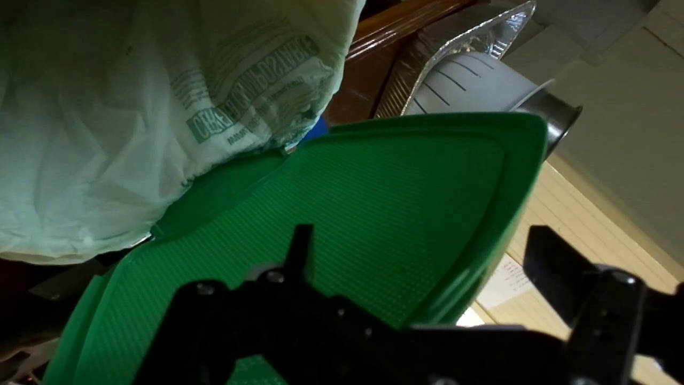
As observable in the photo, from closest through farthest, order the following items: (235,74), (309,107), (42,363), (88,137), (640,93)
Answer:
(88,137) → (235,74) → (309,107) → (42,363) → (640,93)

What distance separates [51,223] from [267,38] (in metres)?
0.17

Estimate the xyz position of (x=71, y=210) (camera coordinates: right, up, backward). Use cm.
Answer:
(-14.8, -0.9, -21.2)

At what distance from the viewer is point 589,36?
0.82 m

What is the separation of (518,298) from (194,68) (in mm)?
2411

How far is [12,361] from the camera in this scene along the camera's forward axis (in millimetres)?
390

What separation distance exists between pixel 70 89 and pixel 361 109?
1.387 feet

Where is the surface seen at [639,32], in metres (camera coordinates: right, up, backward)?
(0.634, 0.349, -0.845)

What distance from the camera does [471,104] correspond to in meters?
0.51

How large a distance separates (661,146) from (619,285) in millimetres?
789

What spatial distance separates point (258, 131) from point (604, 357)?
0.25 metres

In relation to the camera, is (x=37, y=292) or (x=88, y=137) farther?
(x=37, y=292)

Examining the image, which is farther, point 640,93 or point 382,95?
point 640,93

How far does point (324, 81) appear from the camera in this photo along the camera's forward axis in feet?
0.94

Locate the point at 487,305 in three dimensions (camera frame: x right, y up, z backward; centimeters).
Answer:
(93.8, -72.9, -258.0)

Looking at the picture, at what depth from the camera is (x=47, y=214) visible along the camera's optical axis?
20.3cm

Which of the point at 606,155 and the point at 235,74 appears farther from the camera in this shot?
the point at 606,155

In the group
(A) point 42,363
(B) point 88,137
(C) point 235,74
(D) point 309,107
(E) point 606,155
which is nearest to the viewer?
(B) point 88,137

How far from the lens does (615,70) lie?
2.581 feet

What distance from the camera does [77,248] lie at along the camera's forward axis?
212 millimetres

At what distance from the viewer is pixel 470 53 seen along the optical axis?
0.55 m

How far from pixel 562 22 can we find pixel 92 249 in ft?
3.10

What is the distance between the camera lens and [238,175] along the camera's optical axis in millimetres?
275
